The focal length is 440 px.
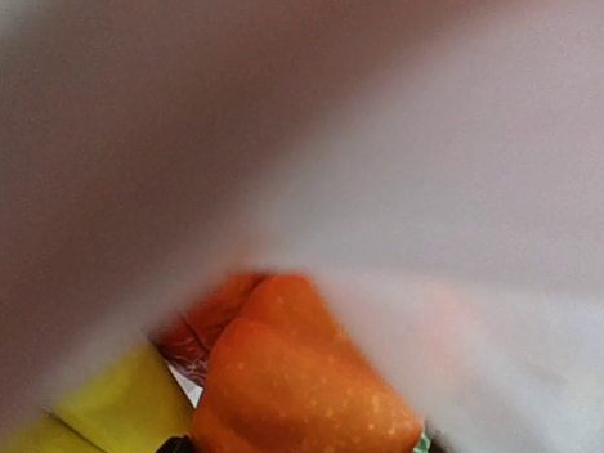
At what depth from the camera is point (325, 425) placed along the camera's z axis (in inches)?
3.08

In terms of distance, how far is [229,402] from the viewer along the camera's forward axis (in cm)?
8.4

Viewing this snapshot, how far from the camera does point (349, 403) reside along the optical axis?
0.079 meters

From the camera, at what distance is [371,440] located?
78 mm

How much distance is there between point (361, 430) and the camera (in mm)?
78

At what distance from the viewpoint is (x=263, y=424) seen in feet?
0.266
